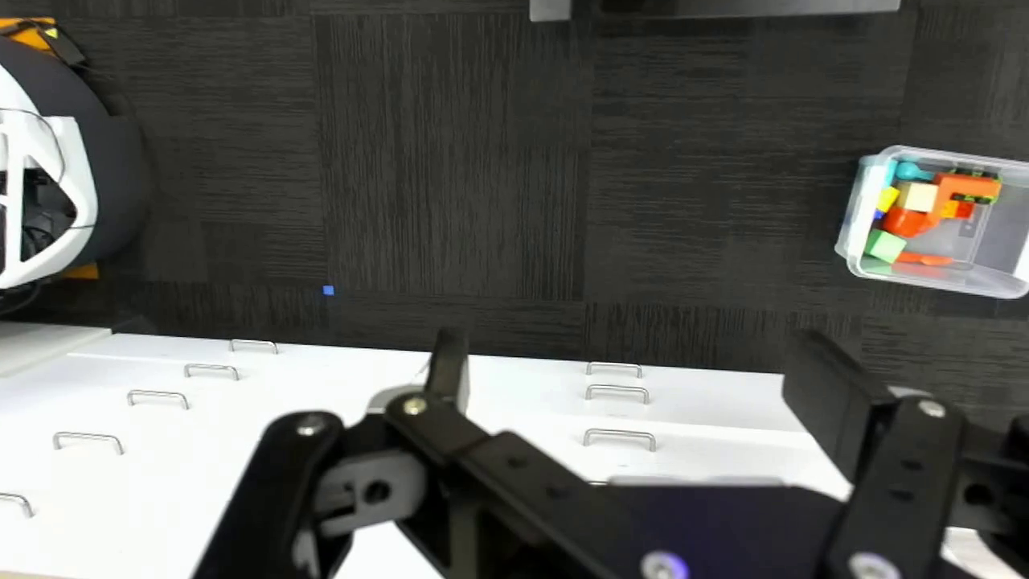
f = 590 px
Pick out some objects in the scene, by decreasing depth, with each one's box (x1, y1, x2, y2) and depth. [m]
green toy block: [865, 229, 907, 264], 1.225 m
clear plastic bin: [835, 146, 1029, 299], 1.221 m
orange toy: [882, 206, 931, 238], 1.210 m
teal toy: [896, 162, 935, 182], 1.192 m
yellow toy block: [896, 182, 939, 213], 1.185 m
orange toy: [933, 173, 1002, 200], 1.179 m
white drawer cabinet: [469, 356, 805, 433], 1.119 m

